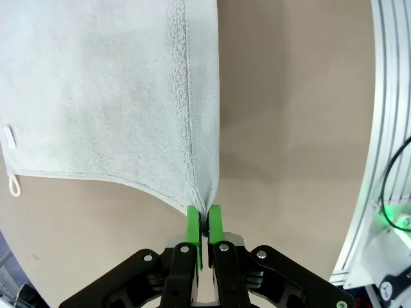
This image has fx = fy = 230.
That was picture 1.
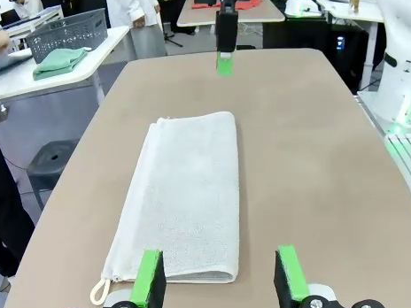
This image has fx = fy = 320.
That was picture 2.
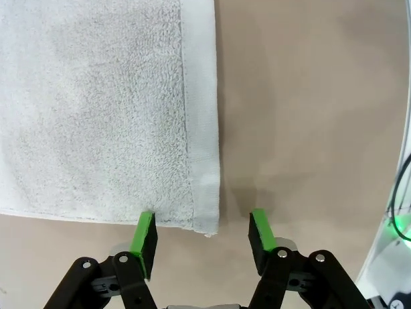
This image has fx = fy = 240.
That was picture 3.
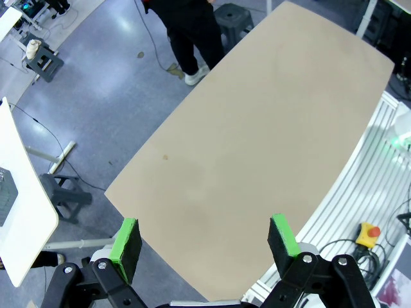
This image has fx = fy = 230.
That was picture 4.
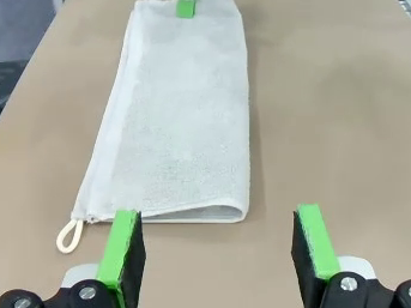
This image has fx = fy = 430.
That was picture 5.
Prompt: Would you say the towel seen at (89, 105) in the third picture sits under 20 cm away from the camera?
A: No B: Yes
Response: B: Yes

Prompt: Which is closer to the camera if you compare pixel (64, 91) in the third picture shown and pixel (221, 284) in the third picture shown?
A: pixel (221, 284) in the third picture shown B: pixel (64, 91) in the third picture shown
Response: B: pixel (64, 91) in the third picture shown

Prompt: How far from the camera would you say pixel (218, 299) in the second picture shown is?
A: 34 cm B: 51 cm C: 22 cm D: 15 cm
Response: A: 34 cm

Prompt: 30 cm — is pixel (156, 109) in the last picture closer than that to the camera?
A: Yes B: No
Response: B: No

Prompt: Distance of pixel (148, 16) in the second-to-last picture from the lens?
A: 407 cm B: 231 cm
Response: B: 231 cm

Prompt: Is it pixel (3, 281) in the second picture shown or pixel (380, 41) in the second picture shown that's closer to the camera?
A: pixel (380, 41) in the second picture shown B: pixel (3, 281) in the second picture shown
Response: B: pixel (3, 281) in the second picture shown

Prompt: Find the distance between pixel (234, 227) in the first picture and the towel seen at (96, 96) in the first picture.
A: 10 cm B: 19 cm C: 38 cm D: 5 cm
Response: B: 19 cm

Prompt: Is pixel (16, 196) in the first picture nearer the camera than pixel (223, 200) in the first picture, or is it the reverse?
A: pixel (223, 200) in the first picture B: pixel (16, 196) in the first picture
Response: A: pixel (223, 200) in the first picture

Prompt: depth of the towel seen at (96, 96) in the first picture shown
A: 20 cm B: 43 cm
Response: A: 20 cm

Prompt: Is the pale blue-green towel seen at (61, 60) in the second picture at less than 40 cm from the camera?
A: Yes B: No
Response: B: No

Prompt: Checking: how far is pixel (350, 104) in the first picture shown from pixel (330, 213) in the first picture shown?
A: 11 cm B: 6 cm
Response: A: 11 cm

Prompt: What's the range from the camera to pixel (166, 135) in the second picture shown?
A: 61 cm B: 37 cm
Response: A: 61 cm

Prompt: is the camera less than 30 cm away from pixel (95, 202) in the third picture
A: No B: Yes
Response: B: Yes

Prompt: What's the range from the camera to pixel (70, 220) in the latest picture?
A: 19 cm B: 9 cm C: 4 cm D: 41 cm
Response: D: 41 cm

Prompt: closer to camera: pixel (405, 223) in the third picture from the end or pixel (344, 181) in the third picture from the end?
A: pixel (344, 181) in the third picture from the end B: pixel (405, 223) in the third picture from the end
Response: A: pixel (344, 181) in the third picture from the end

